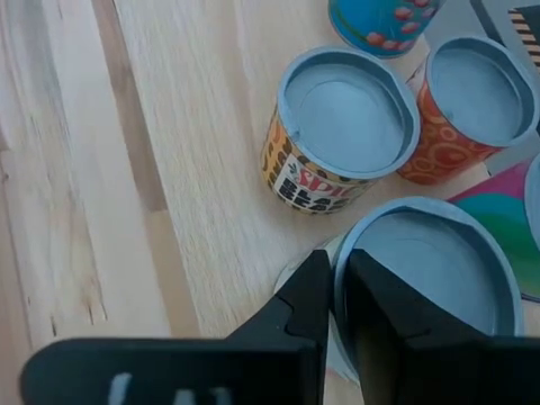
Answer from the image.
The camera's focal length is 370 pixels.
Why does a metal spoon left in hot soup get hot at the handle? Metal conducts heat well, so heat travels from the soup along the spoon to the handle.
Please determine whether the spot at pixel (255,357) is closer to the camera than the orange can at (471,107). yes
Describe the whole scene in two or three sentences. Several round containers with grey tops and colourful patterned sides stand close together, seen from above, with light wood beside them. A black gripper reaches in from the bottom of the photo, with its fingers at the nearest container.
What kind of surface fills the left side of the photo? It is a light wooden surface with visible grain and some darker strips.
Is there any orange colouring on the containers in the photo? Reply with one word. Yes
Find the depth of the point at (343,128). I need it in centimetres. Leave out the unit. 15.6
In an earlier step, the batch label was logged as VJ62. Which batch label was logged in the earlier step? The batch label logged earlier was VJ62.
